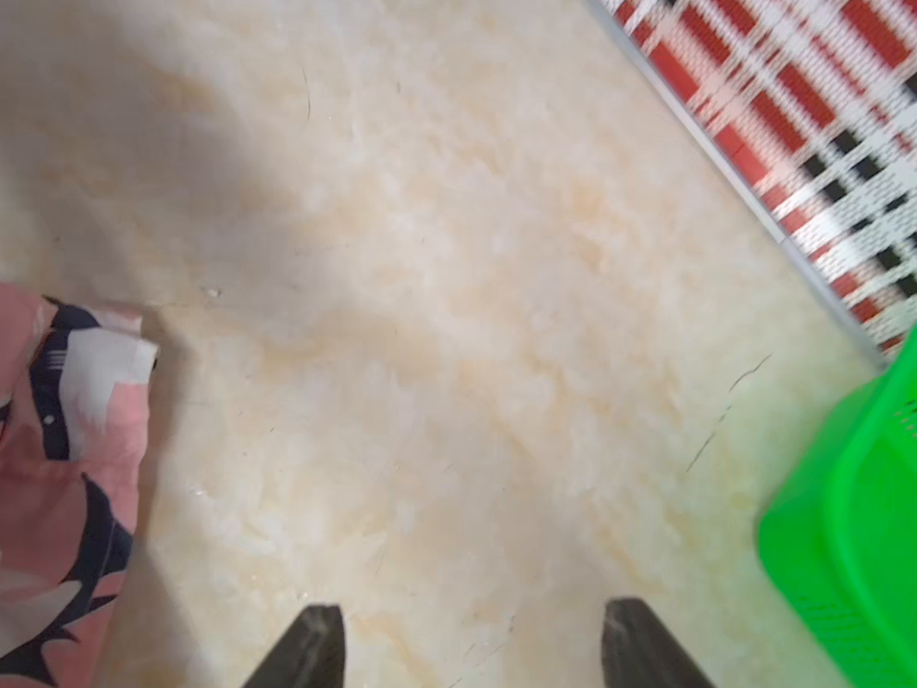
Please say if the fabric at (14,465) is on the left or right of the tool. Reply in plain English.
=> With respect to the fingers, the fabric at (14,465) is located on the left.
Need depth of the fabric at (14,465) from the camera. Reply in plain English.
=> Along the camera's viewing axis, the fabric at (14,465) is 10.0 in out.
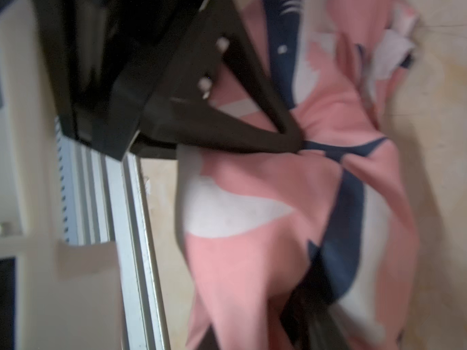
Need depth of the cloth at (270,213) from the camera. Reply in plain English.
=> Along the camera's viewing axis, the cloth is 3.1 in out.
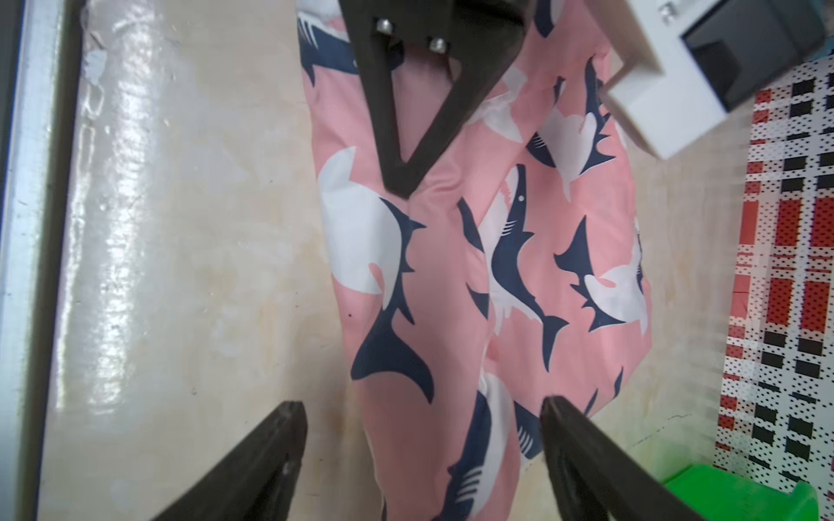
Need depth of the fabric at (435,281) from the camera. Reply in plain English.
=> Along the camera's viewing axis, the fabric at (435,281) is 5.8 in out.
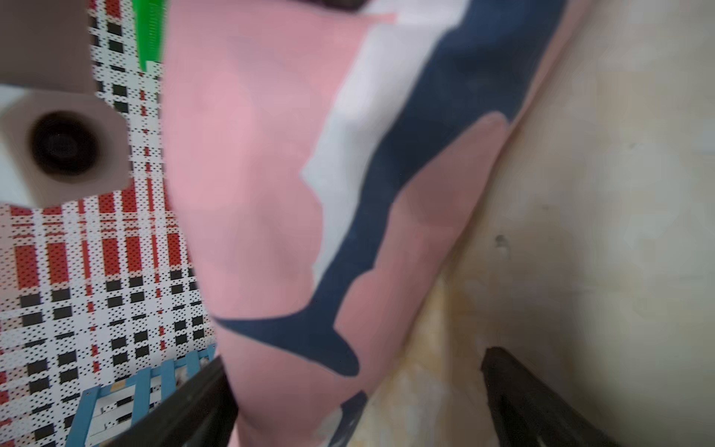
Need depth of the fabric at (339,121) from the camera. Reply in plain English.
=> Along the camera's viewing axis, the fabric at (339,121) is 2.0 in out.
